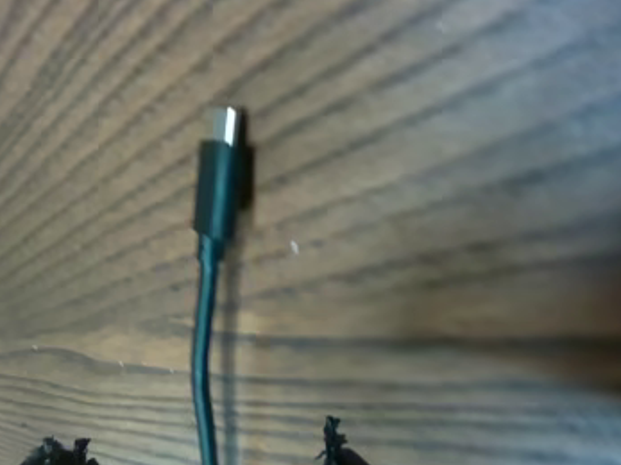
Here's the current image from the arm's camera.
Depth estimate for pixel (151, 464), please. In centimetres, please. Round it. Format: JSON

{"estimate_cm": 18}

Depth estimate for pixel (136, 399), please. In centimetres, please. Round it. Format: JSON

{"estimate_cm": 18}

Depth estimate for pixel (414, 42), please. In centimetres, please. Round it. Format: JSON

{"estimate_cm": 10}

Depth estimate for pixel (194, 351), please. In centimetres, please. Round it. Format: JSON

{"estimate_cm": 14}

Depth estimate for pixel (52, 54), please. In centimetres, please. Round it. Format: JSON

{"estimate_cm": 15}

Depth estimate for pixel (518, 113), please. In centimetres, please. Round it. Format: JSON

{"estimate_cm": 10}

